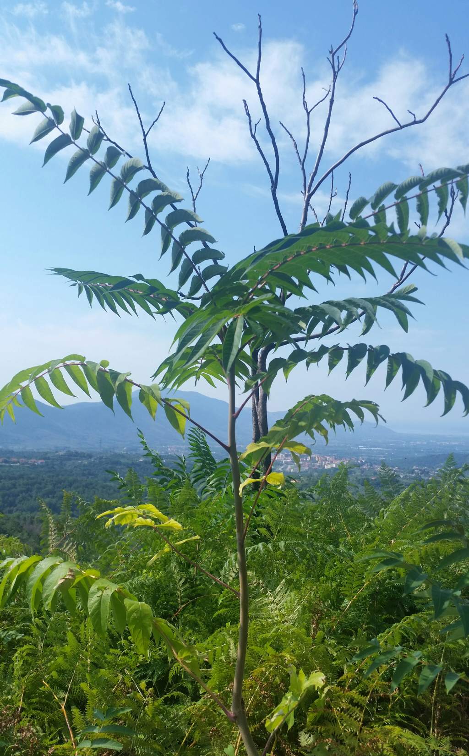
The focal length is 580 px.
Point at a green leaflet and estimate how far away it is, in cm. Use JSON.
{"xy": [38, 581], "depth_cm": 92.4}
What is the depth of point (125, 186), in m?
1.095
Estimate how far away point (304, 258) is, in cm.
96.7
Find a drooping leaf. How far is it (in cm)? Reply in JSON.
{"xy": [139, 624], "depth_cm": 89.3}
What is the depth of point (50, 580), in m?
0.890
